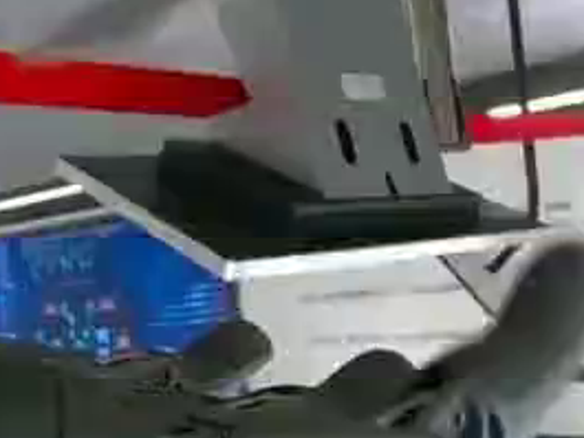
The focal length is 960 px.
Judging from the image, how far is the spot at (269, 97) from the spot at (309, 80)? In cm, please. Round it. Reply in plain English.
The distance from the spot at (269, 97) to the spot at (309, 80) is 5 cm.

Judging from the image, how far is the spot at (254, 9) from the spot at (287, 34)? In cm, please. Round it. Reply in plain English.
The distance from the spot at (254, 9) to the spot at (287, 34) is 6 cm.

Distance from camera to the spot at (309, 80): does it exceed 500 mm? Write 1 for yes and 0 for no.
1

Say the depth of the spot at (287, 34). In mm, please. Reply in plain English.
Measured from the camera, the spot at (287, 34) is 964 mm away.

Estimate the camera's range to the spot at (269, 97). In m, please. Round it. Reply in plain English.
The spot at (269, 97) is at a depth of 0.99 m.

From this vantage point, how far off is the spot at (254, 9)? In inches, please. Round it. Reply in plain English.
The spot at (254, 9) appears at a camera distance of 39 in.

